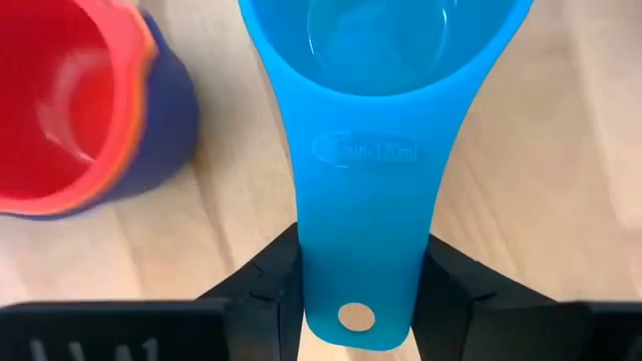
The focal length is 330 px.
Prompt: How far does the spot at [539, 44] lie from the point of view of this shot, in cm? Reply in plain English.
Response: The spot at [539, 44] sits about 14.7 centimeters away.

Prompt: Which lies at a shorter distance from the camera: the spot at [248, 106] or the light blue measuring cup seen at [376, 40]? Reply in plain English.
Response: Closer: the light blue measuring cup seen at [376, 40]

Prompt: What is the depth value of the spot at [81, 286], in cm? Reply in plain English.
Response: Its depth is about 16.9 centimeters.

